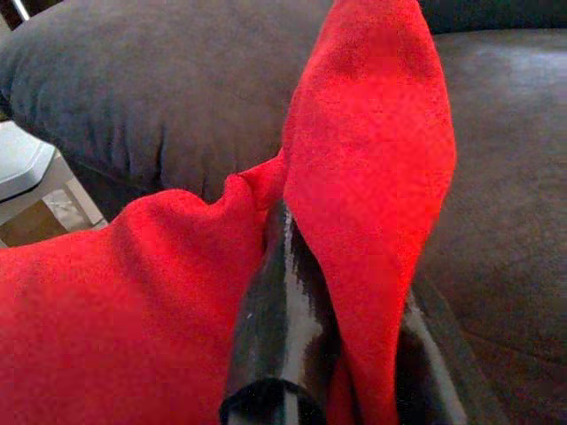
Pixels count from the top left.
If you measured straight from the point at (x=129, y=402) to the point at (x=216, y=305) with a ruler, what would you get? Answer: I'd say 1.1 inches.
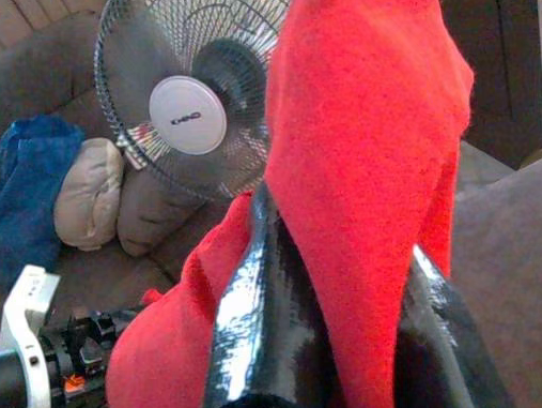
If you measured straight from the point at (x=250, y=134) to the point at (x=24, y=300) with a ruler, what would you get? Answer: I'd say 12.1 inches.
